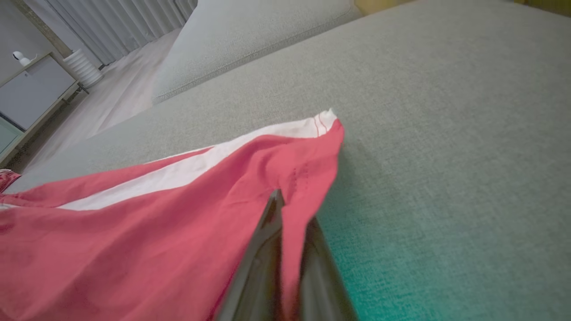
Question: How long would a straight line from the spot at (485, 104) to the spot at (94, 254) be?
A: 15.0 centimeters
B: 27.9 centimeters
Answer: B

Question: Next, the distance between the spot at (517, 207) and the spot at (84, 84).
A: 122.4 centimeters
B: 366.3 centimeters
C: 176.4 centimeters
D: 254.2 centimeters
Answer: B

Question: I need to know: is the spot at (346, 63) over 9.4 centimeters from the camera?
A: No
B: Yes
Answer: B

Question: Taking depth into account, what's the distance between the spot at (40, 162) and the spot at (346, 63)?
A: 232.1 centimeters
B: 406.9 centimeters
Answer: A

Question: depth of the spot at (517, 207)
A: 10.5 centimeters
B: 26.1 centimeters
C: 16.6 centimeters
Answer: A

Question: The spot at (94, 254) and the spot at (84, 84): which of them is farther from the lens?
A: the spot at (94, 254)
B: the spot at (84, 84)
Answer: B

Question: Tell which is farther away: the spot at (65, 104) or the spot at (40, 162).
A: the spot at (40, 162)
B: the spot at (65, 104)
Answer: B

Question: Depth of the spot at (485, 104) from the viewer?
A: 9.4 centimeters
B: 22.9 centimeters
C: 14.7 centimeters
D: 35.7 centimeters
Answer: C

